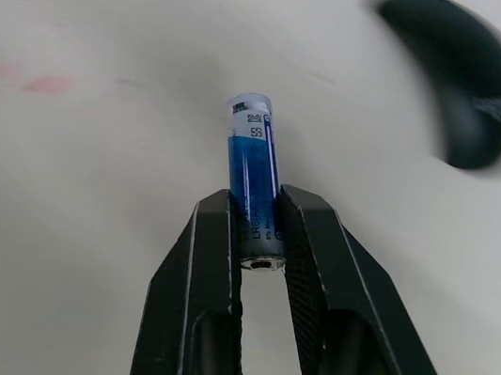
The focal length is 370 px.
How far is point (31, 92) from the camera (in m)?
0.14
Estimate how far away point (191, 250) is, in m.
0.07
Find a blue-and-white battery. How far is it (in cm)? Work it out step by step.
Position in the image: (254, 175)
Edges: (230, 183), (278, 180)
Size in the image = sqrt((278 - 230)^2 + (183 - 180)^2) = 48 px
Real size ≈ 1.3 cm
Depth = focal length * real size / size in the image = 370 * 1.3 / 48 = 10.0 cm
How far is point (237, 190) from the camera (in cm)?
9.6
